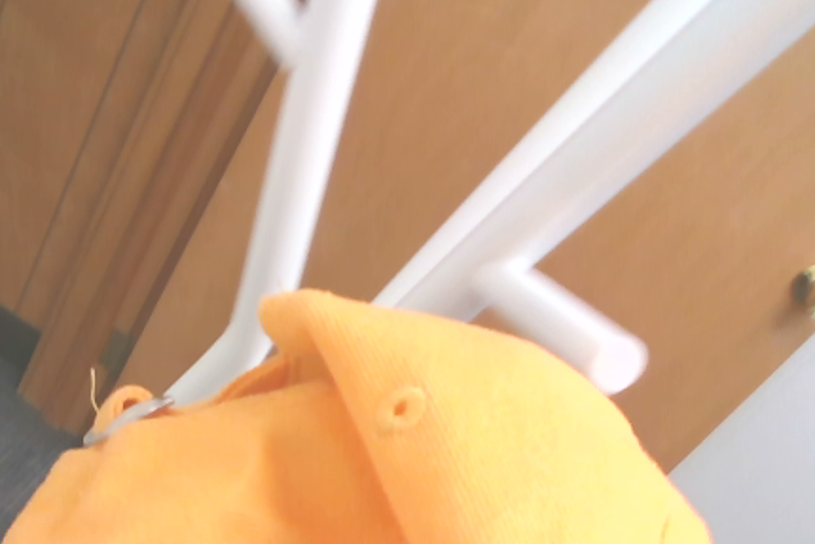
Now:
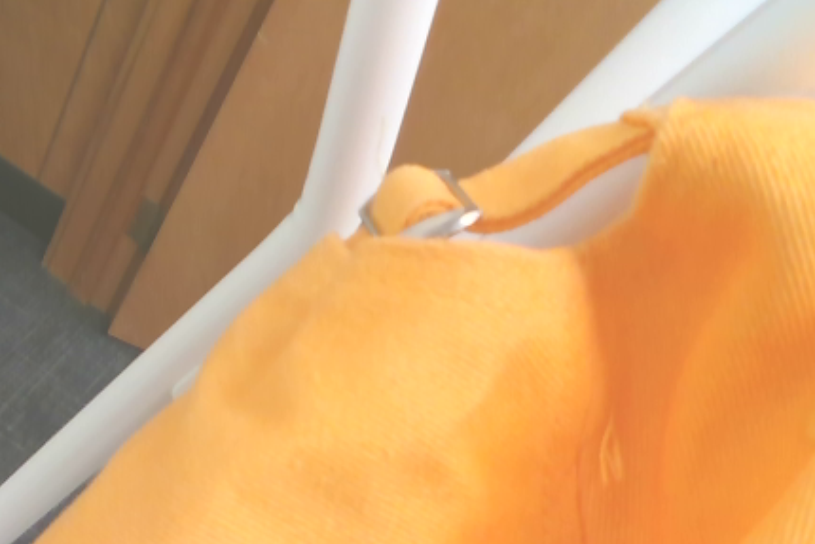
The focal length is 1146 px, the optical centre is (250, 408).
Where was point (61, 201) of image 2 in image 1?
[37, 333]
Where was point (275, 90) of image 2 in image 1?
[237, 230]
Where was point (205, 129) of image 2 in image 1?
[173, 266]
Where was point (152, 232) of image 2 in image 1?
[123, 360]
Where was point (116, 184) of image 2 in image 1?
[89, 317]
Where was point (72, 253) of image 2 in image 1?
[47, 381]
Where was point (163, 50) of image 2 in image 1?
[134, 195]
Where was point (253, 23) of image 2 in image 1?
[215, 172]
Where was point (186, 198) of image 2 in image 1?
[155, 328]
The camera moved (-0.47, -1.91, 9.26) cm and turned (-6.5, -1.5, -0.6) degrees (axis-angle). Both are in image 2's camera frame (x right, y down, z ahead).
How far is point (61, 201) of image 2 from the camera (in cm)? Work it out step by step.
Same point in image 1: (37, 333)
Lens distortion: small
Without the rotation = (37, 333) rotated by (6.5, 1.5, 0.6) degrees = (67, 199)
Disparity in x = 67 - 61 = 6 px, too small to triangulate
Depth by eye ≈ 191.3 cm
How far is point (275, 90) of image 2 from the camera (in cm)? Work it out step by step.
Same point in image 1: (237, 230)
Lens distortion: small
Without the rotation = (237, 230) rotated by (6.5, 1.5, 0.6) degrees = (270, 94)
Disparity in x = 270 - 275 = -5 px, too small to triangulate
Depth by eye ≈ 157.3 cm
